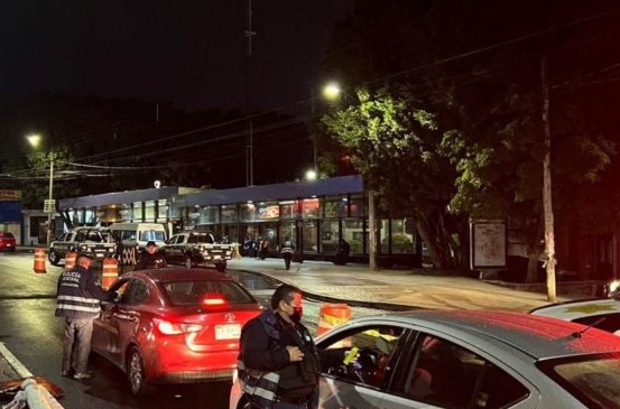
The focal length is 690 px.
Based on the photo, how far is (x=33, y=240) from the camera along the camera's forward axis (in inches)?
2688

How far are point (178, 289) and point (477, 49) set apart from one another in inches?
711

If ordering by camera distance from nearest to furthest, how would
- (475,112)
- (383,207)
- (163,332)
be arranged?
(163,332) < (475,112) < (383,207)

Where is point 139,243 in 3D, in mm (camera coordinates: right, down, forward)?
(-7948, 1827, 31452)

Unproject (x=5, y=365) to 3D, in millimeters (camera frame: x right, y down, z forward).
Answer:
(-4108, 2173, 8887)

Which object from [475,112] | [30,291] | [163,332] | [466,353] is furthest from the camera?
[475,112]

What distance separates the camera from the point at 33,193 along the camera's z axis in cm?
6783

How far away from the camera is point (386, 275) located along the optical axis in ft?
91.4

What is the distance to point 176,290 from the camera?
8.24m

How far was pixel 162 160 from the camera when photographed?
64.0m

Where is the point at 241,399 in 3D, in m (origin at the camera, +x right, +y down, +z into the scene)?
(-0.55, 1.57, 5.41)

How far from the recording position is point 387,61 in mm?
26800

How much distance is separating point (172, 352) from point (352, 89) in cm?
2119

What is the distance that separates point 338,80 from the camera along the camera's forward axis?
27992 millimetres

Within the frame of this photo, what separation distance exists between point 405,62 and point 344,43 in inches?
119

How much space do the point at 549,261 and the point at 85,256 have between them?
1422 cm

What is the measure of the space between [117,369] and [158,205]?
4243cm

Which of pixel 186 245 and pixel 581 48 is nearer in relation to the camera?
pixel 581 48

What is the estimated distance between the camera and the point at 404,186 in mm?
26662

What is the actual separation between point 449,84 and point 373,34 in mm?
4836

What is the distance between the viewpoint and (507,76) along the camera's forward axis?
2237 centimetres

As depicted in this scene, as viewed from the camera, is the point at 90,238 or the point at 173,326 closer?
the point at 173,326

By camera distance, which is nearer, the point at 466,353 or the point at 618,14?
the point at 466,353
